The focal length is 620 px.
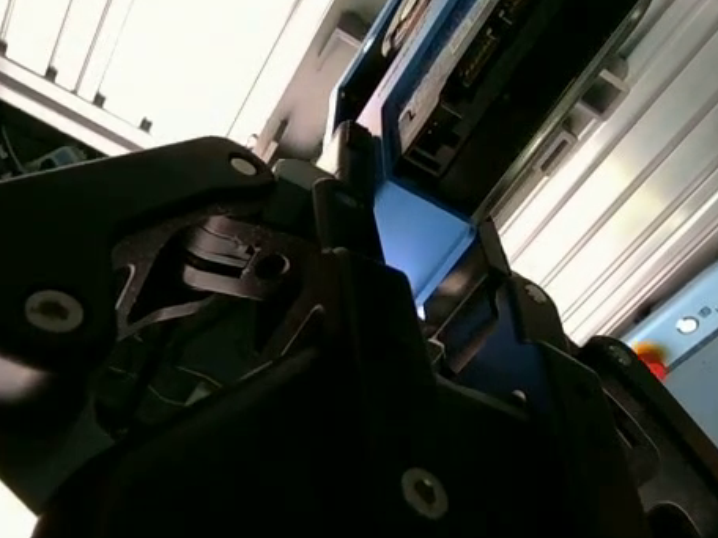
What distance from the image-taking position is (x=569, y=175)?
1.611ft

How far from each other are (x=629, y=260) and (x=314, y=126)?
29.0 cm

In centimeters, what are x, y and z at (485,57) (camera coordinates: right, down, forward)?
(2.7, -4.6, 13.2)

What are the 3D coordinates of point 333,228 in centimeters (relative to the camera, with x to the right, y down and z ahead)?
(-0.4, -0.7, 10.7)

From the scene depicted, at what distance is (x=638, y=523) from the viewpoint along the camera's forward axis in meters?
0.080

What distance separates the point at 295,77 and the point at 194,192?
0.380m

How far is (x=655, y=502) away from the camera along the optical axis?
106 millimetres

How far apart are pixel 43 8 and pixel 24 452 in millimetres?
469

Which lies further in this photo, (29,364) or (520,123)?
(520,123)

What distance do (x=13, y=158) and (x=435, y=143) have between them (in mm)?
1514

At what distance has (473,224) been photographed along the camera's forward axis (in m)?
0.140

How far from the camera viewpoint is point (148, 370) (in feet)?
5.064

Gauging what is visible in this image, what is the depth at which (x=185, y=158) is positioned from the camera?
102 mm

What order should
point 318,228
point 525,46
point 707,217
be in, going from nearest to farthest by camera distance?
point 318,228 → point 525,46 → point 707,217

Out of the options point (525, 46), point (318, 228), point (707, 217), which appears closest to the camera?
point (318, 228)

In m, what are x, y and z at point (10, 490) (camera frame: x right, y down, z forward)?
(-0.035, 0.022, 0.063)

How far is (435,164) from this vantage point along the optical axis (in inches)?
5.51

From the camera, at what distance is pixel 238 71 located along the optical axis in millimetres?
458

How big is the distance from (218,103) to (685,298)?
1.336 feet

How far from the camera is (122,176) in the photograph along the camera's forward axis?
9.1cm

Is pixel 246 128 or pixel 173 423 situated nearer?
pixel 173 423

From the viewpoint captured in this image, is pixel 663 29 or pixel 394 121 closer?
pixel 394 121

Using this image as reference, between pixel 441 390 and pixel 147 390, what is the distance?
1.742 meters
